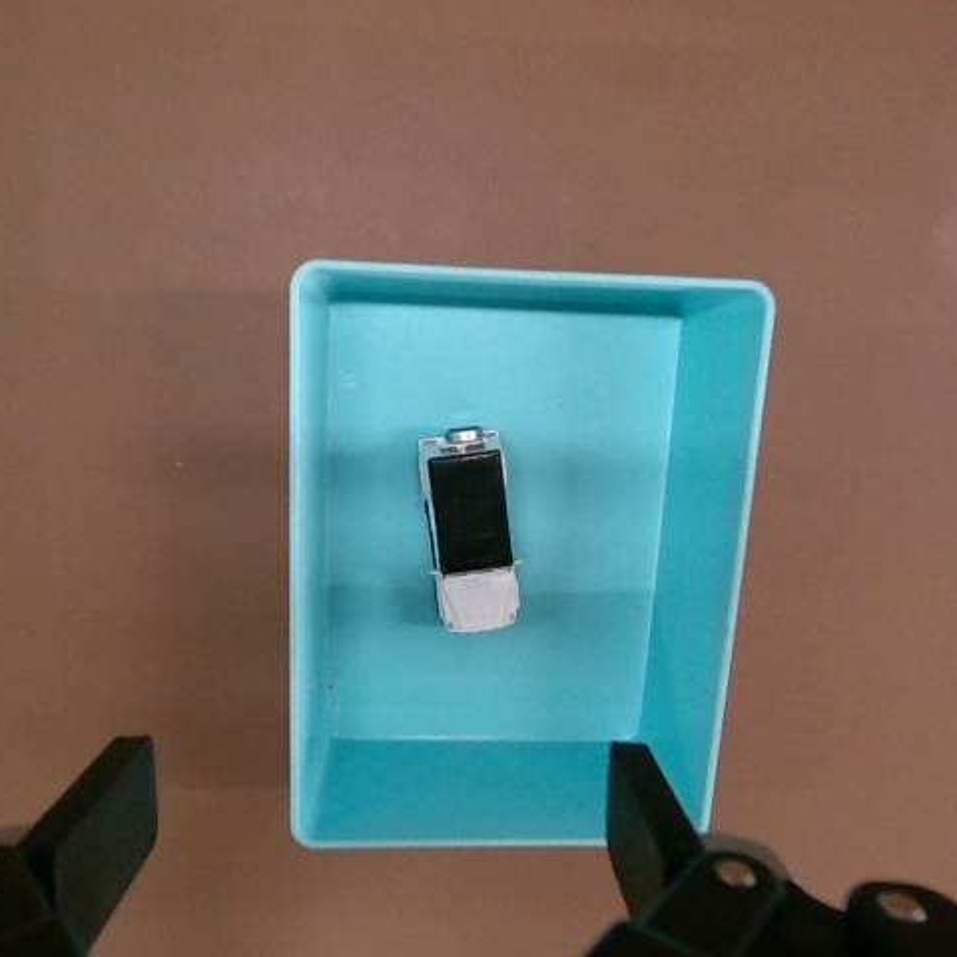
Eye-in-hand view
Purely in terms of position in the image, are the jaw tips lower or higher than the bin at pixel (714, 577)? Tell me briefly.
The jaw tips are lower in the image.
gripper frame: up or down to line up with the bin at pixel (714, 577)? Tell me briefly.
Move down.
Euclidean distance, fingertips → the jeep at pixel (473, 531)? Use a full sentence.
From the fingertips, the distance to the jeep at pixel (473, 531) comes to 11.5 in.
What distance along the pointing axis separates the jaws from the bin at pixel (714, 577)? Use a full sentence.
Only counting the approach direction, the bin at pixel (714, 577) is forward of the fingertip plane by 10.5 in.
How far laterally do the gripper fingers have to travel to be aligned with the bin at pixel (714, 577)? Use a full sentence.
In the left-right direction, the bin at pixel (714, 577) is displaced from the claw by 6.6 in right.
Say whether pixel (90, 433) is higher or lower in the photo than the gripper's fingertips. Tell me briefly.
In the photo, pixel (90, 433) appears higher than the gripper's fingertips.
